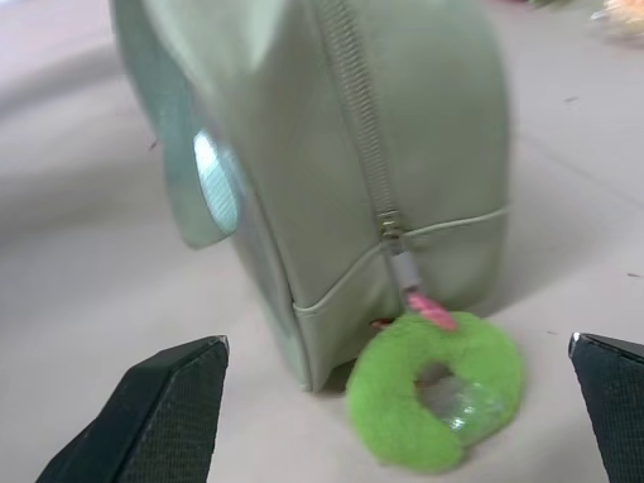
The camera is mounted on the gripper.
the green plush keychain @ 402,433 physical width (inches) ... 2.8
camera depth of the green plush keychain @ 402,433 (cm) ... 17.7
